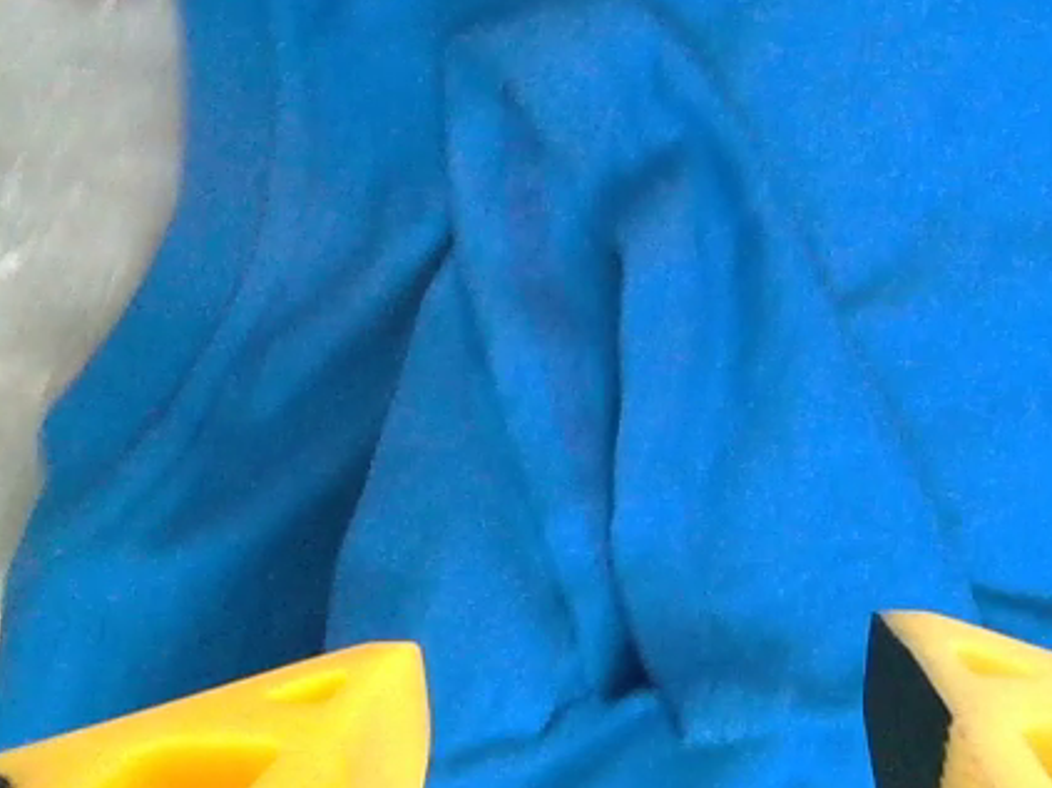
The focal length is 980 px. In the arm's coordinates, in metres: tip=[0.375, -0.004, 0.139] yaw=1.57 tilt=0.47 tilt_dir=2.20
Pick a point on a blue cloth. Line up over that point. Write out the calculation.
Blue cloth: at (807, 165)
Going straight down, the gripper lands at: (439, 387)
Gap right in the image ≈ 0.090 m
Gap up in the image ≈ 0.040 m
Image right, in the arm's axes = (cos(yaw), sin(yaw)) = (cos(1.57), sin(1.57)) = (0.001, 1.000)
Image up, in the arm's axes = (-sin(yaw), cos(yaw)) = (-1.000, 0.001)
Move = gap right × image right + gap up × image up = 0.090 × (0.001, 1.000) + 0.040 × (-1.000, 0.001) = (-0.040, 0.090) m
Goal = tip + move = (0.375, -0.004) + (-0.040, 0.090) = (0.335, 0.086) m
Distance to move = √((-0.040)² + 0.090²) = 0.098 m
Lined up before moving (within 0.02 m)? 0.098 ≥ 0.02, so no
